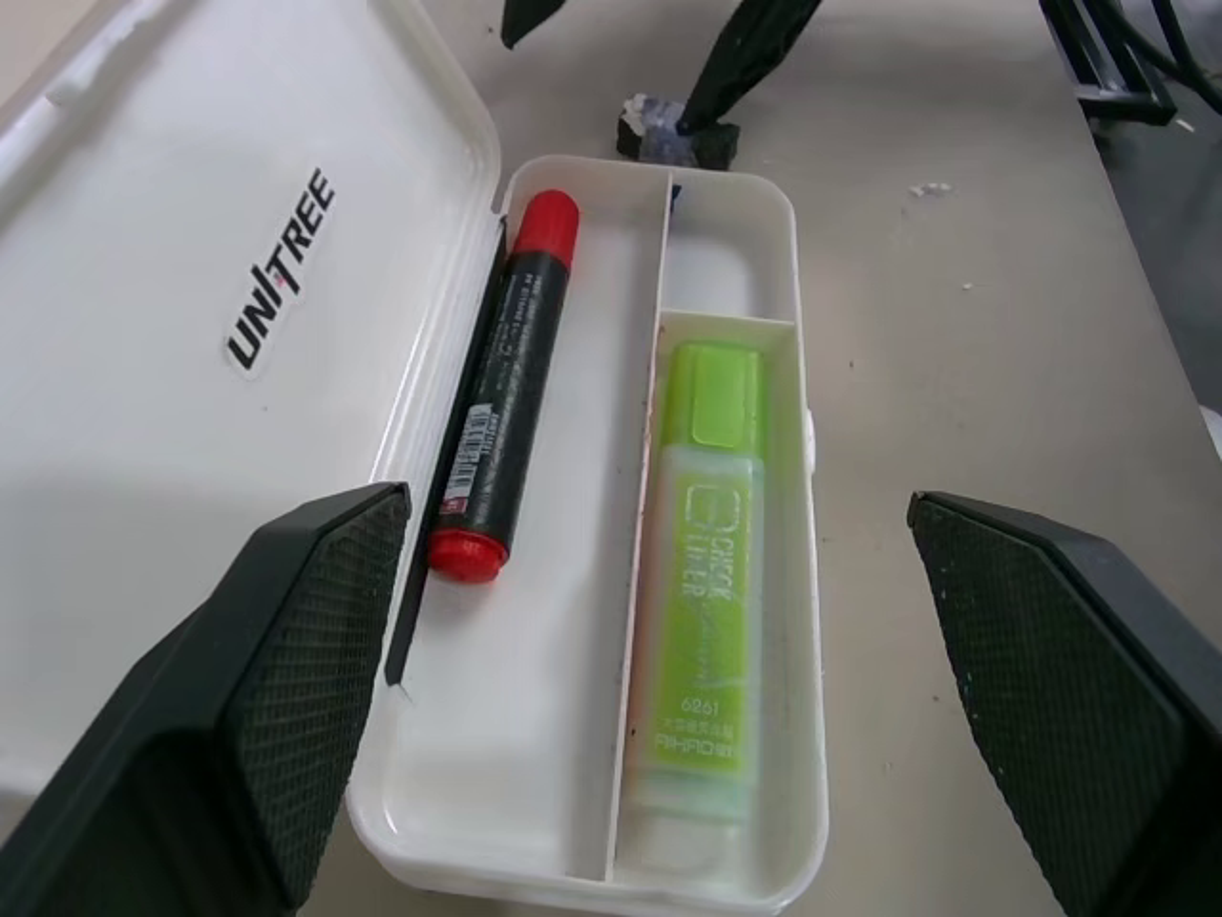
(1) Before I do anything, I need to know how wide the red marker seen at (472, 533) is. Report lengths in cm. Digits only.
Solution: 1.6
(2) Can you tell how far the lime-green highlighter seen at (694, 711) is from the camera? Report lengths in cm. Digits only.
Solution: 14.2
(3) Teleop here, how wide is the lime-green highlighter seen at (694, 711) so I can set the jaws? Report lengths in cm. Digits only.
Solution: 2.6
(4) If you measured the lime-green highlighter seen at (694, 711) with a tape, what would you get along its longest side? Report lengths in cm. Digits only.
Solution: 10.7
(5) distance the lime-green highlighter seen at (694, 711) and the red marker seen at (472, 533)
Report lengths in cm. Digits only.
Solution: 5.7
